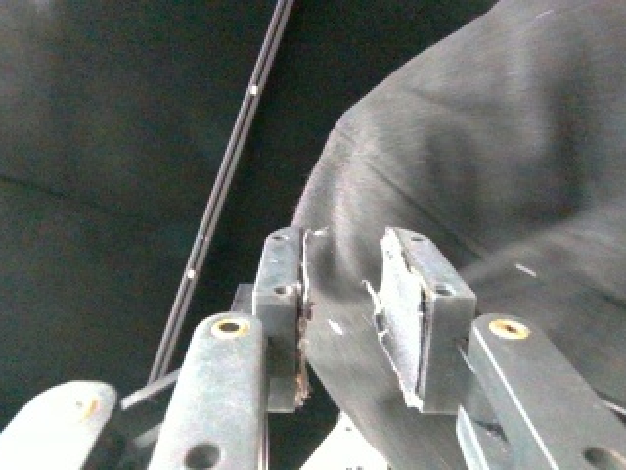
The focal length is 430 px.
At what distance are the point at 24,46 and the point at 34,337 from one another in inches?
27.50

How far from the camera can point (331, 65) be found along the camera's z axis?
3.549 feet

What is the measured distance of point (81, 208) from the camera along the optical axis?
1.027 meters

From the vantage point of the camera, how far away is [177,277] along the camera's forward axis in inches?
42.71

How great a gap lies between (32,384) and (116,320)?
0.270 meters

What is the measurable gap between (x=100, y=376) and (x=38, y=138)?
616 millimetres

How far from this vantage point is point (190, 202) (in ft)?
3.486

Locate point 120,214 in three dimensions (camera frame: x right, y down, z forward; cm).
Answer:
(-47.6, -5.1, 104.3)

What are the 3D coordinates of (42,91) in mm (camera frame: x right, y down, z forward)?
(-631, -335, 974)

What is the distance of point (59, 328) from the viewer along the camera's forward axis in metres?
1.060

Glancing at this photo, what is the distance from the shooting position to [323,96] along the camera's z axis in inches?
42.91

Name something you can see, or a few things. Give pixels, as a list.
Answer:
- cloth (529, 147)

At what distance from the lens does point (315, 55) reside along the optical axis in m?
1.071

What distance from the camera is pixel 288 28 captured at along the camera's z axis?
1.048 m

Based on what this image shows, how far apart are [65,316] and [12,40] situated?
660 millimetres
